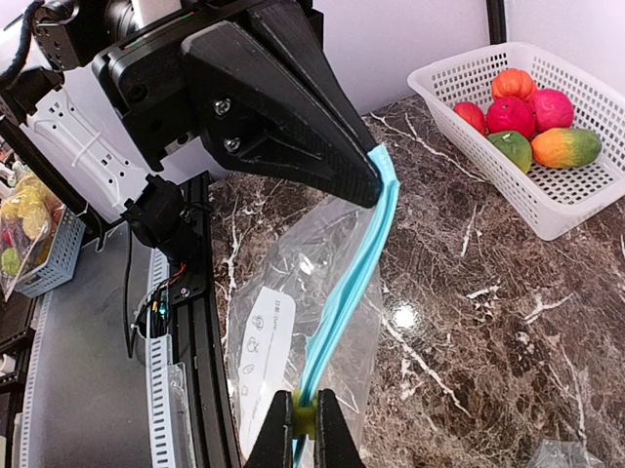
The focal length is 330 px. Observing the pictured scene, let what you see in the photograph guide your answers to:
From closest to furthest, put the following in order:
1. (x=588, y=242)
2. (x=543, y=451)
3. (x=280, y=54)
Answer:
(x=280, y=54) < (x=543, y=451) < (x=588, y=242)

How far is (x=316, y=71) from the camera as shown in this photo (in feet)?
0.321

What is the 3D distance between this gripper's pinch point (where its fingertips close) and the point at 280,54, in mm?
111

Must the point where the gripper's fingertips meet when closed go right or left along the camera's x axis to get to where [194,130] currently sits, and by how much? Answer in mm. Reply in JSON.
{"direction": "left", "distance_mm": 48}

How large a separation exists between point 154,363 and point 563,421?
1.647ft

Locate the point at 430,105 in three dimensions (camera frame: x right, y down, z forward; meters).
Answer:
(0.192, -0.195, 0.457)

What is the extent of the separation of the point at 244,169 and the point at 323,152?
0.048m

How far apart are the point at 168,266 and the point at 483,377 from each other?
488 mm

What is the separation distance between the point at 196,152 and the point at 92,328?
40.2 centimetres

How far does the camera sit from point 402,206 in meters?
0.447

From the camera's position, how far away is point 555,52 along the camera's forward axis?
451mm

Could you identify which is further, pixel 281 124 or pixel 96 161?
pixel 96 161

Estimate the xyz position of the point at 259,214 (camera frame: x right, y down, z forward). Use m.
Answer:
(-0.071, -0.033, 0.538)

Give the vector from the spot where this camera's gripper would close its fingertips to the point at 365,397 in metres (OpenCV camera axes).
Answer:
(0.063, 0.113, 0.214)

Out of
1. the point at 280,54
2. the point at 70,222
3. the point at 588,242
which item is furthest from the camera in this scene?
the point at 70,222

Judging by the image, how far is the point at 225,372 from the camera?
0.383m

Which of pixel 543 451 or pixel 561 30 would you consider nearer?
pixel 543 451

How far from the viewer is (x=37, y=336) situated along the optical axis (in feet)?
1.821

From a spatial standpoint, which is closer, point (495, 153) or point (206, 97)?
point (206, 97)

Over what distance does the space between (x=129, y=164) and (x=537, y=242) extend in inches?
20.96

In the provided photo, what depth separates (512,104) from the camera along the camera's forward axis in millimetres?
388

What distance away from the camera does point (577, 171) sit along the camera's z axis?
36.2 cm

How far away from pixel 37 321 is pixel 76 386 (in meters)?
0.280

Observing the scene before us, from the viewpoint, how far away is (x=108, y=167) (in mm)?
381

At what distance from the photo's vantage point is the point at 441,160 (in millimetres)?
476

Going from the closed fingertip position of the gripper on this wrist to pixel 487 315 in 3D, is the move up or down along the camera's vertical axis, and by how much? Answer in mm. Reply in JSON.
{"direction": "down", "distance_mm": 35}

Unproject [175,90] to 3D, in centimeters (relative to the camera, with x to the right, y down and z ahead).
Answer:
(-4.5, -5.1, 10.5)
